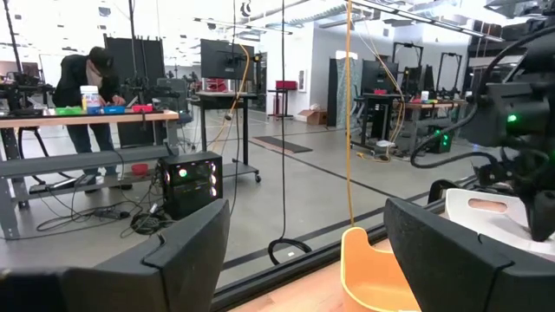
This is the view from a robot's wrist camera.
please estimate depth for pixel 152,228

Pixel 152,228 sits about 1865 millimetres away.

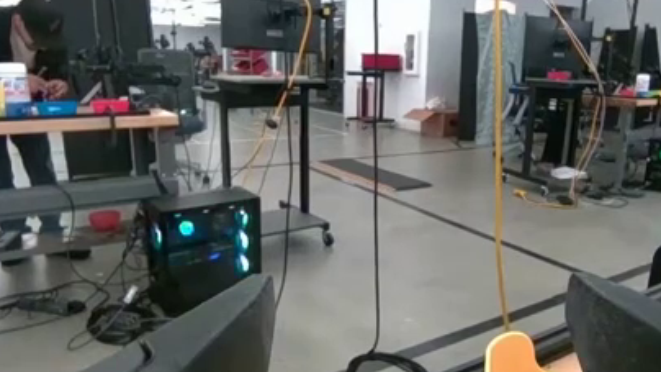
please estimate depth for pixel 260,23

Pixel 260,23 sits about 2281 millimetres away.

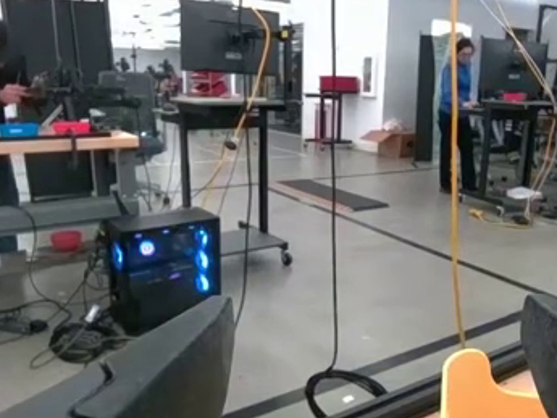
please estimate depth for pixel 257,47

Pixel 257,47 sits about 2347 millimetres away.

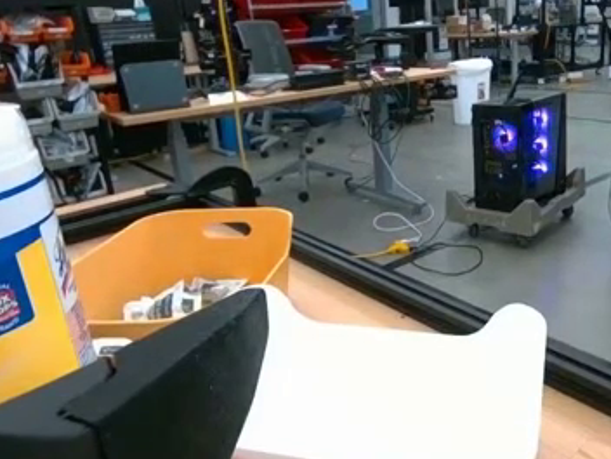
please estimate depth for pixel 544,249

Pixel 544,249 sits about 2523 millimetres away.

